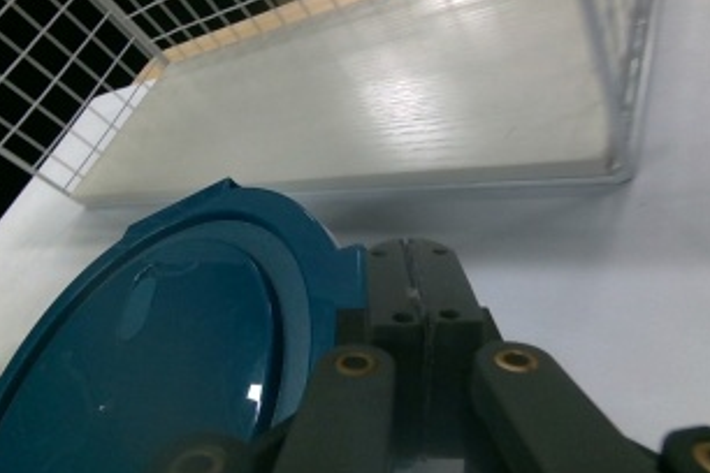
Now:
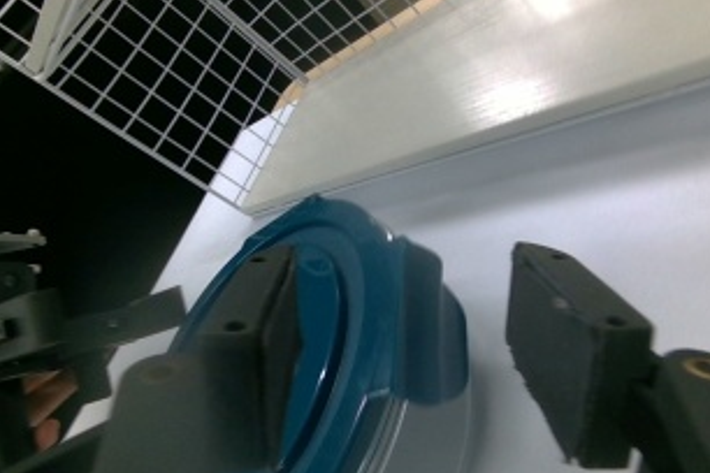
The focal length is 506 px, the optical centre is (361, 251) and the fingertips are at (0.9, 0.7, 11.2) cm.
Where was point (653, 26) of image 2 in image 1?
[467, 116]
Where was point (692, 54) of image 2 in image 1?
[487, 157]
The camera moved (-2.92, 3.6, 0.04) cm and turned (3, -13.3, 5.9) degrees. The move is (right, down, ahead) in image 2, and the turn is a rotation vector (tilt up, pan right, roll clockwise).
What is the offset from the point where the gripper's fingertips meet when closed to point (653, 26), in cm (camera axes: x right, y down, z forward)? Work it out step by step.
In image 1: (467, 116)
Lens distortion: small
With the camera's turn undone = (467, 116) rotated by (-3, 13.3, -5.9) degrees = (581, 118)
Shift in y = 118 - 26 = 92 px
Pixels from centre = 118 - 251 = -133 px
Depth = (focal length * move down - pixels from centre * move ahead) / shift = (506 * 3.6 - (-133) * 0.04) / 92 = (1821.6 - (-5.32)) / 92 = 1826.92 / 92 = 19.9 cm
Right of the camera ≈ 11.6 cm
Down from the camera ≈ -9.0 cm
Offset = (right, down, depth) - fingertips = (11.6, -9.0, 19.9) - (0.9, 0.7, 11.2) = (10.7, -9.7, 8.7) cm
Is that point where the fingertips would close? no
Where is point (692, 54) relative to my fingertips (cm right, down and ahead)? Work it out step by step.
In image 1: (487, 157)
Lens distortion: small
With the camera's turn undone = (487, 157) rotated by (-3, 13.3, -5.9) degrees = (610, 157)
Shift in y = 157 - 54 = 103 px
Pixels from centre = 157 - 251 = -94 px
Depth = (focal length * move down - pixels from centre * move ahead) / shift = (506 * 3.6 - (-94) * 0.04) / 103 = (1821.6 - (-3.76)) / 103 = 1825.36 / 103 = 17.7 cm
Right of the camera ≈ 11.7 cm
Down from the camera ≈ -7.0 cm
Offset = (right, down, depth) - fingertips = (11.7, -7.0, 17.7) - (0.9, 0.7, 11.2) = (10.8, -7.7, 6.5) cm
Is that point where the fingertips would close? no
